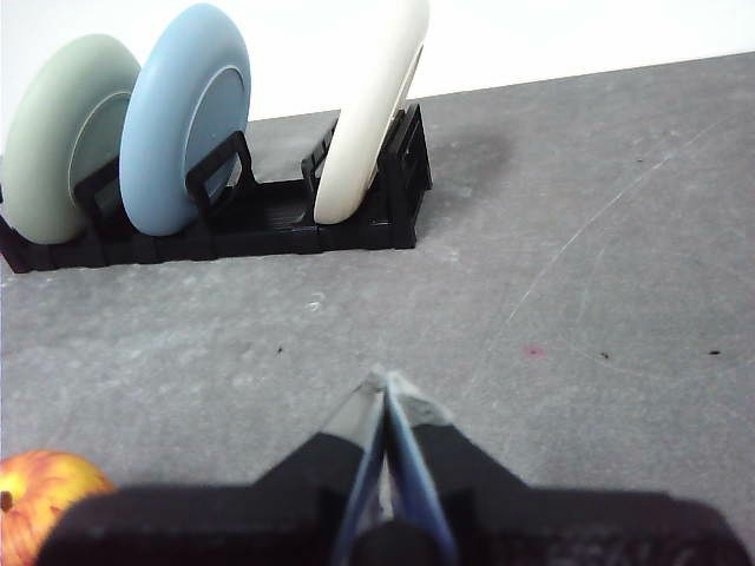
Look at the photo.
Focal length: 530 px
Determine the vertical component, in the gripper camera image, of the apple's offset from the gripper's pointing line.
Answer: down 2.9 inches
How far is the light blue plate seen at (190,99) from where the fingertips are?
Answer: 13.1 inches
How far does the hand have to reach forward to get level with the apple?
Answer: 1.9 inches
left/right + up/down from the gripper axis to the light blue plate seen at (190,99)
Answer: left 5.6 inches / up 2.2 inches
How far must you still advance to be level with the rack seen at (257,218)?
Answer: 14.9 inches
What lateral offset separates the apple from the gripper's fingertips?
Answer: left 5.2 inches
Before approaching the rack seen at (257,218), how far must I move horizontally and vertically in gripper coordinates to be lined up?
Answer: left 4.8 inches / down 2.2 inches
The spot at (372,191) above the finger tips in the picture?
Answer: yes
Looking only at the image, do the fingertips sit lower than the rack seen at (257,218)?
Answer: yes
